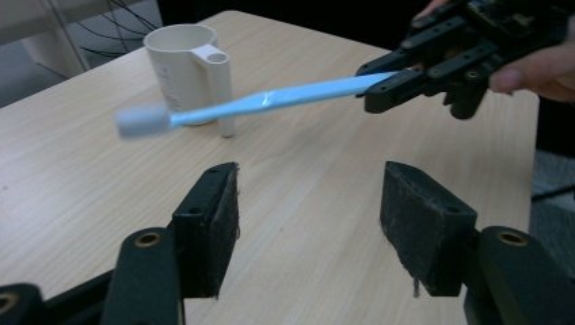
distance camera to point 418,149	341 mm
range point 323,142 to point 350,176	58 mm
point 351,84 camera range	197 mm
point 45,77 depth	1561 mm
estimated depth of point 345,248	253 mm
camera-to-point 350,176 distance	310 mm
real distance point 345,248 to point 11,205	314 mm
